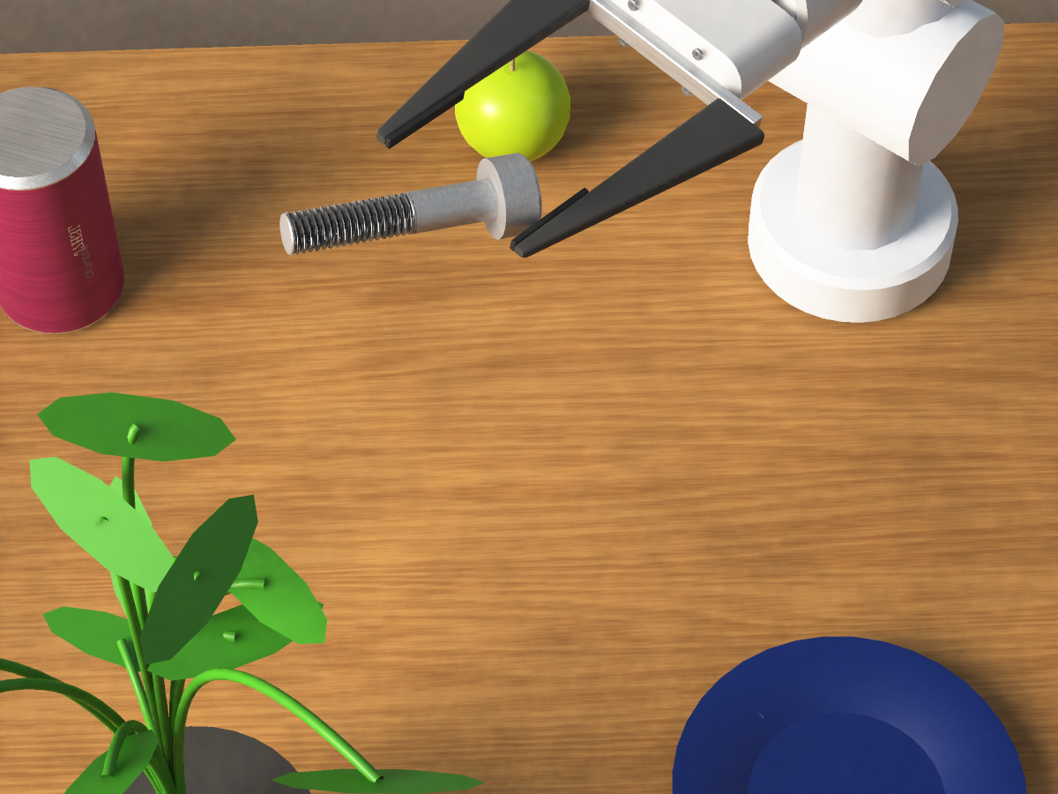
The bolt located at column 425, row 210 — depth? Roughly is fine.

about 1.0 m

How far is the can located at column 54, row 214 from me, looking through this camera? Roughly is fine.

about 1.3 m

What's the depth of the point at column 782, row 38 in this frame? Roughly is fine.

about 1.0 m

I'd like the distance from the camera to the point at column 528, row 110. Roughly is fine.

about 1.4 m

